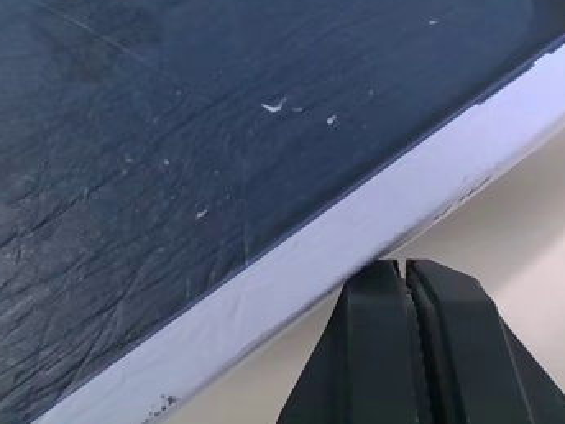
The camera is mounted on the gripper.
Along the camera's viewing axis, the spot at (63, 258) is 0.08 metres out.
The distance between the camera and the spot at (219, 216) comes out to 0.09 metres.
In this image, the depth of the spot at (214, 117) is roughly 0.09 metres.
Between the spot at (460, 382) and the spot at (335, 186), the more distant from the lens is the spot at (335, 186).
